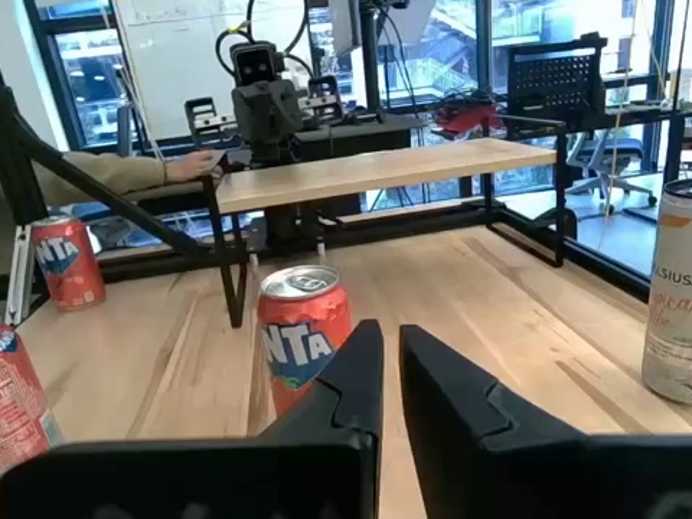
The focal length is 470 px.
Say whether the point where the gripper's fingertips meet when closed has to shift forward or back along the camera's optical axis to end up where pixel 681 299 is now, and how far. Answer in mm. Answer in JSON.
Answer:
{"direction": "forward", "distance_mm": 200}

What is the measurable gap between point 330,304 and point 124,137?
10.032ft

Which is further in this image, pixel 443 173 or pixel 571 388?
pixel 443 173

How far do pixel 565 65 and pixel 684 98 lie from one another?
0.830 metres

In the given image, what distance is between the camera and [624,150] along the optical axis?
3.604 meters

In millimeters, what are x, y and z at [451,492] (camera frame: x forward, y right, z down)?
(71, 16, 36)

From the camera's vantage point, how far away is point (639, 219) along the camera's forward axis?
3.170 m

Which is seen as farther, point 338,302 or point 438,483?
point 338,302

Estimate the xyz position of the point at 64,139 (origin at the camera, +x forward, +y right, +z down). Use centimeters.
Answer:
(337.2, -201.8, -86.3)

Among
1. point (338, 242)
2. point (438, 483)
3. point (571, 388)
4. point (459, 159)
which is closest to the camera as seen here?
point (438, 483)

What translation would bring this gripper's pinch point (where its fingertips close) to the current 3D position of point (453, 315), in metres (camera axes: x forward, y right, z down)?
(0.401, 0.105, 0.042)

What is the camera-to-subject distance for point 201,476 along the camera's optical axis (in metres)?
0.036

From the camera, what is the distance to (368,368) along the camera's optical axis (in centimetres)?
8.0

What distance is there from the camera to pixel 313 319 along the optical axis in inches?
11.78

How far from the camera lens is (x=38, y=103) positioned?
3134 millimetres

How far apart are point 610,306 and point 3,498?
1.774 ft

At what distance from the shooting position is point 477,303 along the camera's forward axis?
0.524m

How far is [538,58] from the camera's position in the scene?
221.5 cm

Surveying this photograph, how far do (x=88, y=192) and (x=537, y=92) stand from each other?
2173 millimetres

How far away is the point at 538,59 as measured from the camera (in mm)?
2215

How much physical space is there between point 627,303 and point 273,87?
0.449m

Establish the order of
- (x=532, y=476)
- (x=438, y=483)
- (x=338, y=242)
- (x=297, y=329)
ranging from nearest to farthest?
(x=532, y=476), (x=438, y=483), (x=297, y=329), (x=338, y=242)

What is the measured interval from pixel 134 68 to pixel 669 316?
344.7cm

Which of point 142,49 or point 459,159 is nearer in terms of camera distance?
point 459,159

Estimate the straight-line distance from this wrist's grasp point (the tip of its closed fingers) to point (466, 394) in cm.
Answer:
3.9

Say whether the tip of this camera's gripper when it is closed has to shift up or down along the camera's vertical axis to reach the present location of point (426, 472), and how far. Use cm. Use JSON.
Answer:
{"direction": "down", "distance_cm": 2.0}

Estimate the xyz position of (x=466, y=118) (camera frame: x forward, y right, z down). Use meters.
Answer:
(2.689, 0.699, -0.813)
